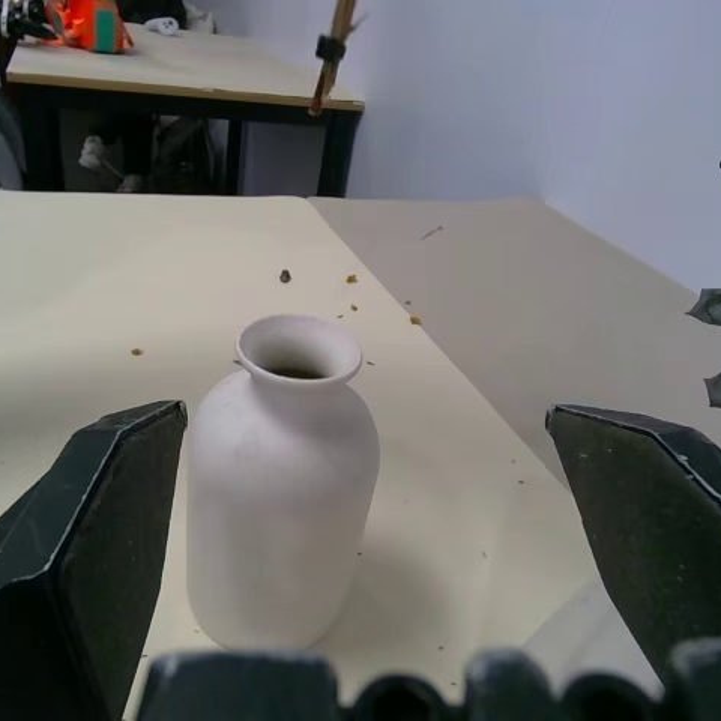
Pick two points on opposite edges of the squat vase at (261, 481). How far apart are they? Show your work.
True size ~ 7.4 cm
Endpoints: (188, 481), (376, 481)
Size in the image = 376 - 188 = 188 px
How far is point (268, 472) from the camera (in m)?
0.209
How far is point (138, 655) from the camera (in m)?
0.076
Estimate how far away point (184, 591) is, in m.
0.280
